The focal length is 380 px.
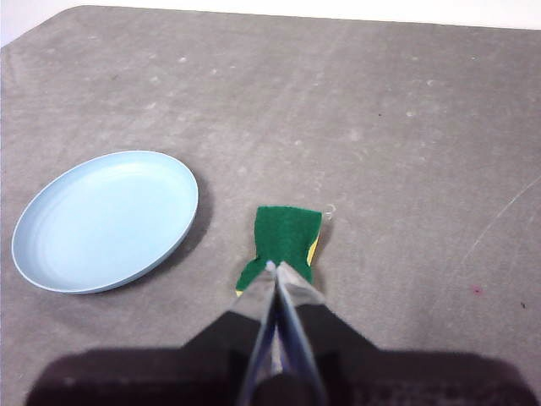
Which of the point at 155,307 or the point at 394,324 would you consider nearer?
the point at 394,324

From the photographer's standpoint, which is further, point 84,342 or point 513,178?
point 513,178

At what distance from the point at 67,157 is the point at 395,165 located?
43.9 centimetres

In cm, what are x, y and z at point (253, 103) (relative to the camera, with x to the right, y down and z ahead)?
(-3.7, -14.9, 57.9)

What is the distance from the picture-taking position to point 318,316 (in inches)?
3.68

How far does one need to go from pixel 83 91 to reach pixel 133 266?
401mm

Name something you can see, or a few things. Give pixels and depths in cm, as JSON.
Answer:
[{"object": "sponge", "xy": [284, 240], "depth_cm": 36.0}, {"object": "faint curved scratch", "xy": [498, 216], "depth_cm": 39.7}]

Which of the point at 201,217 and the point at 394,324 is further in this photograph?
the point at 201,217

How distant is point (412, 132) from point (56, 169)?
477mm

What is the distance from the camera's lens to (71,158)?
1.734ft

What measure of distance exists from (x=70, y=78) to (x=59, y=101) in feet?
0.24

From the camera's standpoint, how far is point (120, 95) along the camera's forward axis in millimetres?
628

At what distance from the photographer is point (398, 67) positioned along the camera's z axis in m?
0.61

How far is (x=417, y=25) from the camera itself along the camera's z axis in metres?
0.70

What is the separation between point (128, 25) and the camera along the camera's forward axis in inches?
31.97

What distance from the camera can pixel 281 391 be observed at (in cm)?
8.5

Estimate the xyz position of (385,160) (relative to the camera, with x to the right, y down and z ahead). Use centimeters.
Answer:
(13.4, -5.1, 47.0)

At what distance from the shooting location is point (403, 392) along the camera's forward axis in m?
0.05
